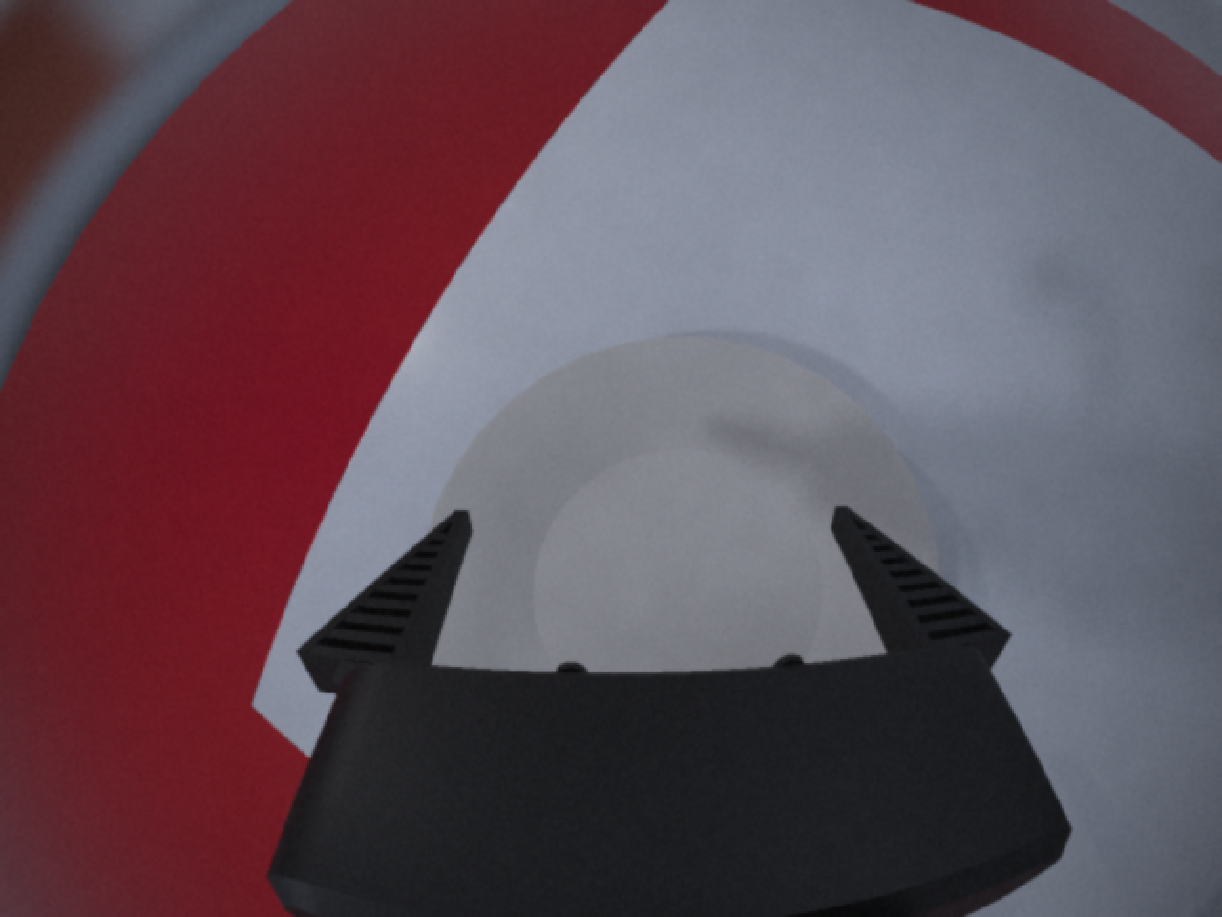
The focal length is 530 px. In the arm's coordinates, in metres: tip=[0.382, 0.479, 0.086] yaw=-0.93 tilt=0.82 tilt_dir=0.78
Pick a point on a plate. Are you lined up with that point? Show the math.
Plate: at (671, 516)
Where the gripper would land if it went straight down: (671, 557)
Gap right in the image ≈ 0.001 m
Gap up in the image ≈ 0.017 m
Image right, in the arm's axes = (cos(yaw), sin(yaw)) = (cos(-0.93), sin(-0.93)) = (0.598, -0.802)
Image up, in the arm's axes = (-sin(yaw), cos(yaw)) = (0.802, 0.598)
Move = gap right × image right + gap up × image up = 0.001 × (0.598, -0.802) + 0.017 × (0.802, 0.598) = (0.014, 0.009) m
Goal = tip + move = (0.382, 0.479) + (0.014, 0.009) = (0.396, 0.488) m
Length of the move = √(0.014² + 0.009²) = 0.017 m
Lined up (within 0.02 m)? 0.017 < 0.02, so yes
